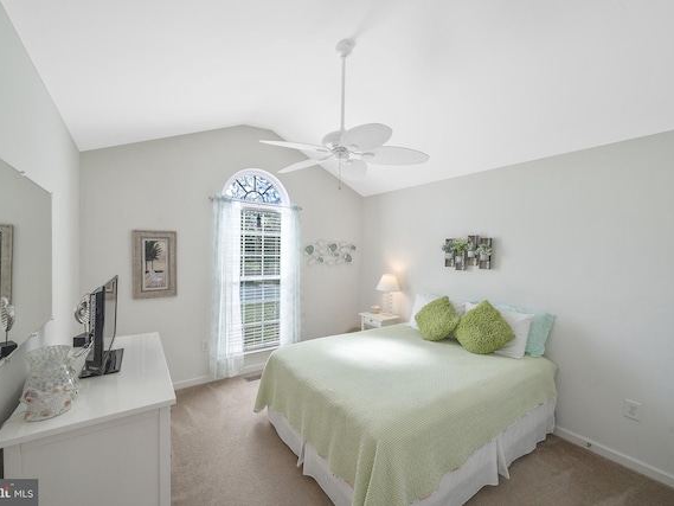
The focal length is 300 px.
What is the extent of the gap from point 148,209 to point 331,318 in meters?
2.64

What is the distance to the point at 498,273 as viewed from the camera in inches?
118

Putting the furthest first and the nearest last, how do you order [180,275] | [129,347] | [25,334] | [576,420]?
[180,275]
[576,420]
[129,347]
[25,334]

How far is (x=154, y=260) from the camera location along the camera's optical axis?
3.05 metres

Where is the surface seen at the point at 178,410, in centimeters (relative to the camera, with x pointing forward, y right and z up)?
(279, -147, -146)

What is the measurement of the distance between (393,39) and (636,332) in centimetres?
265

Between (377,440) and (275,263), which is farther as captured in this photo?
(275,263)

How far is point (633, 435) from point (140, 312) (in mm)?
4230

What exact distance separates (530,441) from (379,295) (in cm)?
241

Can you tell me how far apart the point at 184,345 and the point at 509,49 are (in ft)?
12.3

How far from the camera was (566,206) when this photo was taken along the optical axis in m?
2.55

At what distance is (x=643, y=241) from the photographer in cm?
217

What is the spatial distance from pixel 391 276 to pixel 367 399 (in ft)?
7.81

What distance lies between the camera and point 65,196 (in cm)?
214

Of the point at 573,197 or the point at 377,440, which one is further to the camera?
the point at 573,197

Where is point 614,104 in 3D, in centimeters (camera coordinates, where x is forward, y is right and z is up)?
(203, 185, 99)

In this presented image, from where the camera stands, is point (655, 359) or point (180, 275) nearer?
point (655, 359)

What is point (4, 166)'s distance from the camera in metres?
1.04

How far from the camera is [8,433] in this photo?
1.06m

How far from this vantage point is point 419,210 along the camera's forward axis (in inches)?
150

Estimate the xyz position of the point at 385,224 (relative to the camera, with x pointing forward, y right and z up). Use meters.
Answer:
(4.29, 0.69, 0.40)

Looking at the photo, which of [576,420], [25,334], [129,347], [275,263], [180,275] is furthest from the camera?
[275,263]

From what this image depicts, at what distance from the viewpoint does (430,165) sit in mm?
3351
